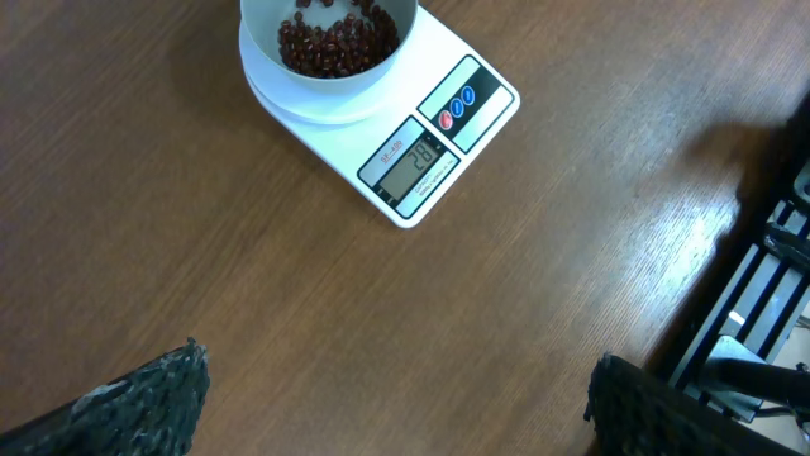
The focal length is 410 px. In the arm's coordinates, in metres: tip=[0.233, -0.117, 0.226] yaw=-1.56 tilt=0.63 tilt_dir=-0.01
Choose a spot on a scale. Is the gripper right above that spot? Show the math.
Scale: at (400, 133)
Where the gripper would land: (399, 322)
Offset right in the picture ≈ -0.001 m
Offset up in the picture ≈ 0.149 m
Picture right, in the arm's axes = (cos(yaw), sin(yaw)) = (cos(-1.56), sin(-1.56)) = (0.011, -1.000)
Picture up, in the arm's axes = (-sin(yaw), cos(yaw)) = (1.000, 0.011)
Move = offset right * picture right + offset up * picture up = -0.001 * (0.011, -1.000) + 0.149 * (1.000, 0.011) = (0.149, 0.003) m
Goal = tip + move = (0.233, -0.117) + (0.149, 0.003) = (0.382, -0.114) m
Distance to move = sqrt(0.149^2 + 0.003^2) = 0.149 m
Lined up (within 0.02 m)? 0.149 >= 0.02, so no
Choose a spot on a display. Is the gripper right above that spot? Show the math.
Display: at (414, 164)
Where the gripper would land: (399, 322)
Offset right in the picture ≈ 0.010 m
Offset up in the picture ≈ 0.125 m
Picture right, in the arm's axes = (cos(yaw), sin(yaw)) = (cos(-1.56), sin(-1.56)) = (0.011, -1.000)
Picture up, in the arm's axes = (-sin(yaw), cos(yaw)) = (1.000, 0.011)
Move = offset right * picture right + offset up * picture up = 0.010 * (0.011, -1.000) + 0.125 * (1.000, 0.011) = (0.125, -0.009) m
Goal = tip + move = (0.233, -0.117) + (0.125, -0.009) = (0.358, -0.126) m
Distance to move = sqrt(0.125^2 + (-0.009)^2) = 0.125 m
Lined up (within 0.02 m)? 0.125 >= 0.02, so no
